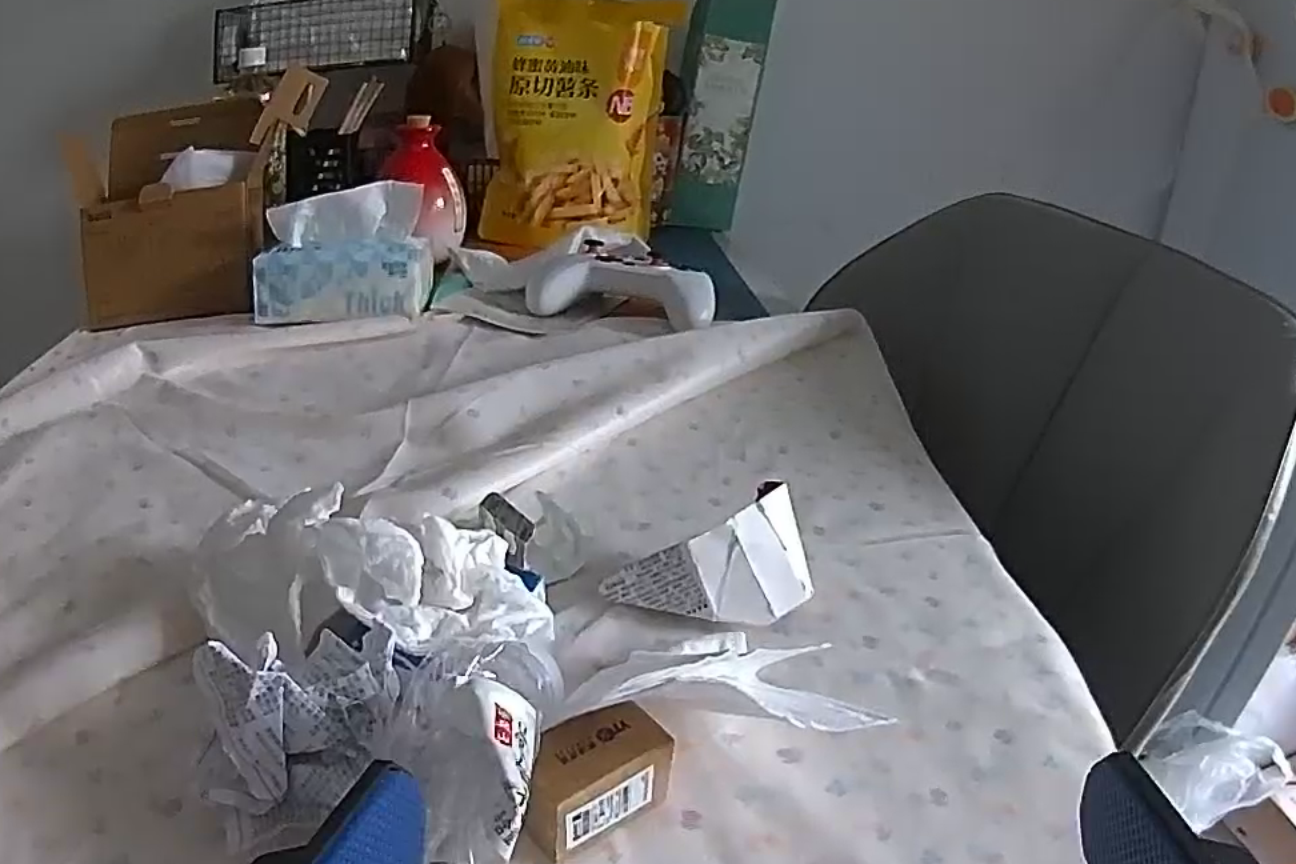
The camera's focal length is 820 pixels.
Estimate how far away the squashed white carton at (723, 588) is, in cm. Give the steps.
Physical size ≈ 4.1 cm
Edges: (695, 537), (742, 623)
Apparent size = sqrt((742 - 695)^2 + (623 - 537)^2) = 98 px
Distance from the camera = focal length * physical size / apparent size = 820 * 4.1 / 98 = 34.3 cm
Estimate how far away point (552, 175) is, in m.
0.788
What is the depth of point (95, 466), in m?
0.359
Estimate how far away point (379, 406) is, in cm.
46.0
